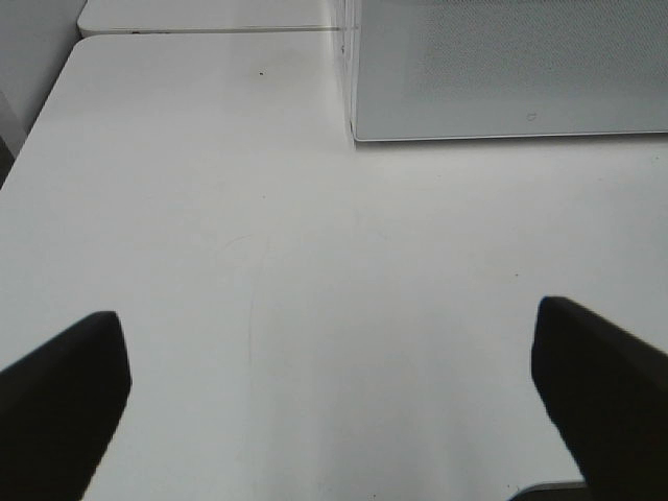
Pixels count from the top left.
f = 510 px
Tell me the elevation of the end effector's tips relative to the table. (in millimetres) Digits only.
253
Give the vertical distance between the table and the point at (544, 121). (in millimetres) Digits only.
29
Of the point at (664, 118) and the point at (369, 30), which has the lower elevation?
point at (664, 118)
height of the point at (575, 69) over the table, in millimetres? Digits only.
89
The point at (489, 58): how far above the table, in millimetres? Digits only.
103
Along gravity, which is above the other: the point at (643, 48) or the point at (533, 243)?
point at (643, 48)
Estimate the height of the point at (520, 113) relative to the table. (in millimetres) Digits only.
40
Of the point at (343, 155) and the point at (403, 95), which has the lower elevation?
point at (343, 155)
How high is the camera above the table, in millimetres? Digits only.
365
